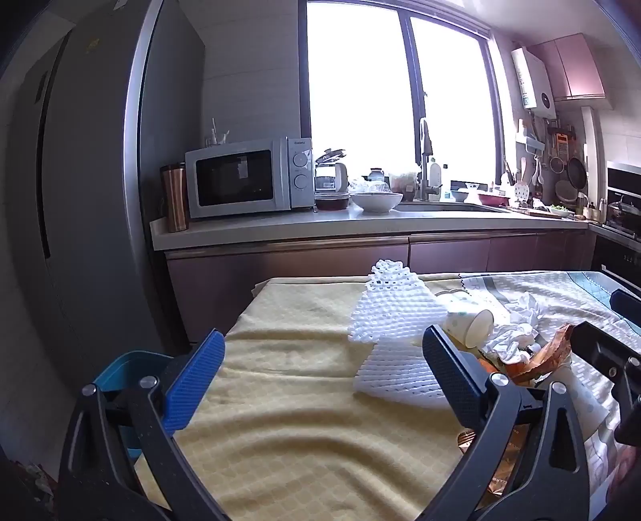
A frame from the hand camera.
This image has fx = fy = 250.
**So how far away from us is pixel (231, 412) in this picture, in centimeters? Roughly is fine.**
18 cm or so.

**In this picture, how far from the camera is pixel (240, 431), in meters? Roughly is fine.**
Close to 0.16 m.

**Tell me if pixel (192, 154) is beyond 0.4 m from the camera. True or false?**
True

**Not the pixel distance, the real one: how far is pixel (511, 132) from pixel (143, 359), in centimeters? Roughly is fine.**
approx 212 cm

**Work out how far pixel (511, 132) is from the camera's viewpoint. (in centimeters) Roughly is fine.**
Its depth is about 116 cm.

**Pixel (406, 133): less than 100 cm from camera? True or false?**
False

